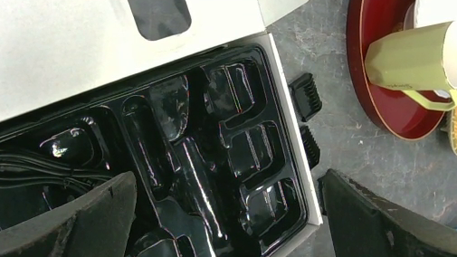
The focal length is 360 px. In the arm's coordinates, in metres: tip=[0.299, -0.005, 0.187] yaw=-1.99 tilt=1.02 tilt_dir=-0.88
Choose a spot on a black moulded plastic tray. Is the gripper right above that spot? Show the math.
Black moulded plastic tray: at (193, 124)
Spot straight below the gripper: (123, 157)
Offset right in the image ≈ 0.062 m
Offset up in the image ≈ 0.024 m
Image right, in the arm's axes = (cos(yaw), sin(yaw)) = (cos(-1.99), sin(-1.99)) = (-0.407, -0.913)
Image up, in the arm's axes = (-sin(yaw), cos(yaw)) = (0.913, -0.407)
Move = offset right × image right + offset up × image up = 0.062 × (-0.407, -0.913) + 0.024 × (0.913, -0.407) = (-0.003, -0.066) m
Goal = tip + move = (0.299, -0.005) + (-0.003, -0.066) = (0.296, -0.071) m
Distance to move = √((-0.003)² + (-0.066)²) = 0.066 m
Lined up (within 0.02 m)? 0.066 ≥ 0.02, so no
